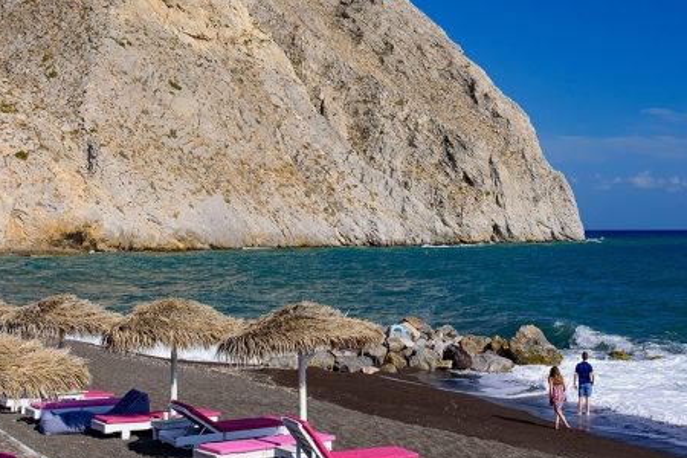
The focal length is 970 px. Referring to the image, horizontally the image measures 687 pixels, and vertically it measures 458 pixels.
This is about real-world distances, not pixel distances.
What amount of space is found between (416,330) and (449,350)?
4.36m

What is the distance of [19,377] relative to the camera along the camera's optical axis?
10173mm

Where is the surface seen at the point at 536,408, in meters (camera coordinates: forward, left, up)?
(21.30, -4.21, -3.90)

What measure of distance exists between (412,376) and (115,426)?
12.0 meters

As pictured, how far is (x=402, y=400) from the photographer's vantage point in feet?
70.2

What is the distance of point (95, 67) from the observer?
79.0 metres

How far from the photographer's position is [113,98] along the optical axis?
7977cm

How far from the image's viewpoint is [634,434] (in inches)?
732

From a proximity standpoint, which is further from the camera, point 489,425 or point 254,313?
point 254,313

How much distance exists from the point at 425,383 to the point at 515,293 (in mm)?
28316

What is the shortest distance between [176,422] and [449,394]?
30.1 feet

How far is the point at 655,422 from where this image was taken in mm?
19917

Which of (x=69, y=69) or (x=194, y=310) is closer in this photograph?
(x=194, y=310)

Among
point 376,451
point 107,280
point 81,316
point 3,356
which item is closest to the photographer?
point 3,356

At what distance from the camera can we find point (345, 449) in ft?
49.6

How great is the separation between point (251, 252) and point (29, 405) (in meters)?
61.6

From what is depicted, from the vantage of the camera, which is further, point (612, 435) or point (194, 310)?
point (612, 435)

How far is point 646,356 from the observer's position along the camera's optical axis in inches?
1196

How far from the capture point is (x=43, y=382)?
1035 centimetres

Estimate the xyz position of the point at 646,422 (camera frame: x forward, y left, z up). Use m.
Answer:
(19.92, -6.19, -3.94)

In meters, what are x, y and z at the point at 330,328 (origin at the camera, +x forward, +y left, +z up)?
(13.24, 0.17, -1.34)

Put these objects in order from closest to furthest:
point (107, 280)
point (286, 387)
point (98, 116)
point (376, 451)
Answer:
point (376, 451), point (286, 387), point (107, 280), point (98, 116)

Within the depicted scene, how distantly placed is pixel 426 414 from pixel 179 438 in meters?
6.69
